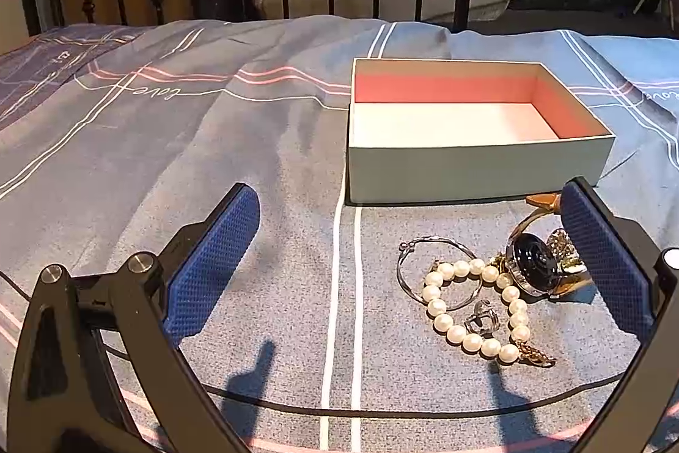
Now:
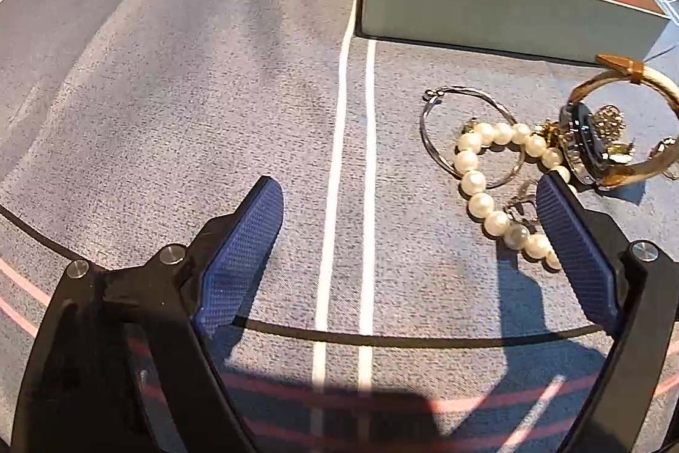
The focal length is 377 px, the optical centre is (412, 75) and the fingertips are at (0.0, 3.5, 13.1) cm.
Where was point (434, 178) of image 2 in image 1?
[407, 307]
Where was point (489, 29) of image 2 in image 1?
[454, 186]
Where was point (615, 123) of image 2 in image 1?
[564, 242]
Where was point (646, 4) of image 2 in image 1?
[594, 130]
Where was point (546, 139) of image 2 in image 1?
[498, 268]
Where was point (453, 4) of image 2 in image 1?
[418, 174]
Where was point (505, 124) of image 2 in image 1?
[464, 261]
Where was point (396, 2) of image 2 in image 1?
[375, 179]
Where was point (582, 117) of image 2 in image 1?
[528, 245]
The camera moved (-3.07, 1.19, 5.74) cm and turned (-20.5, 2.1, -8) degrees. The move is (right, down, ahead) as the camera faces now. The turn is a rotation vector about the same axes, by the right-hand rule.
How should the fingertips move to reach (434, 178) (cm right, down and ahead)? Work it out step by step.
Match in image 1: (407, 307)
Lens distortion: too large to triangulate
Depth by eye ≈ 14.6 cm
Right of the camera = (x - centre x) × depth / focal length = (434 - 412) × 14.6 / 377 = 0.9 cm
Down from the camera = (y - centre y) × depth / focal length = (178 - 75) × 14.6 / 377 = 4.0 cm
Offset = (right, down, depth) - fingertips = (0.9, 4.0, 14.6) - (0.0, 3.5, 13.1) = (0.9, 0.5, 1.5) cm
If I closed now, would that point be between the fingertips? maybe
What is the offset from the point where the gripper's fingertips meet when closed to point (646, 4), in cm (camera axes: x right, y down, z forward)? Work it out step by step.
Match in image 1: (594, 130)
Lens distortion: too large to triangulate
Depth by eye ≈ 23.2 cm
Right of the camera ≈ 17.0 cm
Down from the camera ≈ -5.2 cm
Offset = (right, down, depth) - fingertips = (17.0, -5.2, 23.2) - (0.0, 3.5, 13.1) = (17.0, -8.7, 10.1) cm
If I closed now, would that point be between the fingertips? no
